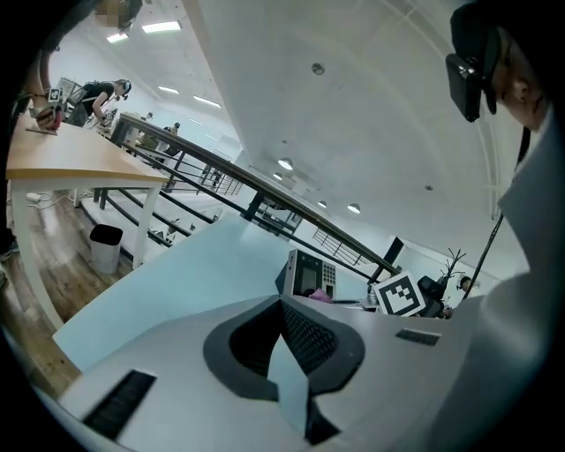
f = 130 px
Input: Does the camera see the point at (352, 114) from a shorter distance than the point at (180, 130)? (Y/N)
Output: Y
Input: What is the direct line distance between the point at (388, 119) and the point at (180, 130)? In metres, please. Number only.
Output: 6.56
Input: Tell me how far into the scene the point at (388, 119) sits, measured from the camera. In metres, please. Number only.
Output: 1.68
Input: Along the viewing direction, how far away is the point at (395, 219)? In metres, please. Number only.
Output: 3.80
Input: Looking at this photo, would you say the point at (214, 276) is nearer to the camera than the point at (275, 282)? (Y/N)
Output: Y
